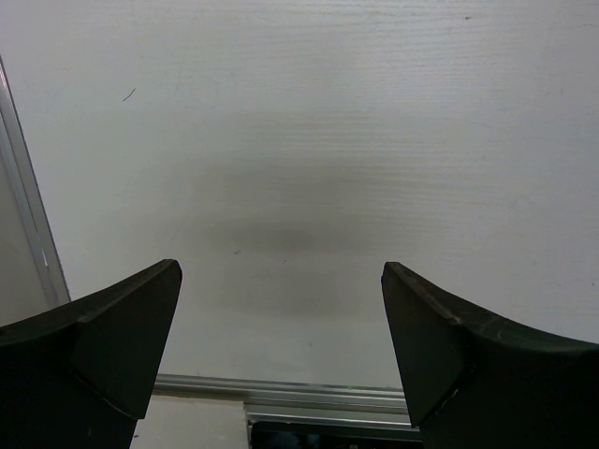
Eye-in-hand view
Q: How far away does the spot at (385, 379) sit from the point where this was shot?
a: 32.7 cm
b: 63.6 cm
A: a
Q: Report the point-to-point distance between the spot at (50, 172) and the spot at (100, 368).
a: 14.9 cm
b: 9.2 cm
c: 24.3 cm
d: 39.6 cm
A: c
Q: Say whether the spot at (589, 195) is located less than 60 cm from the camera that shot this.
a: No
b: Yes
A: b
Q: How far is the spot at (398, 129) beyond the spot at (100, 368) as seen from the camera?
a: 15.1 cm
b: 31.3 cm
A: a
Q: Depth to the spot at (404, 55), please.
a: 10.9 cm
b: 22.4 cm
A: b
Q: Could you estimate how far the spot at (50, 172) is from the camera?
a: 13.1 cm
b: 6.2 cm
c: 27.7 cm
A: c
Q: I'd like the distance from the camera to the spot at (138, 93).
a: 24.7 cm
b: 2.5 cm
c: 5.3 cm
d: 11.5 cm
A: a
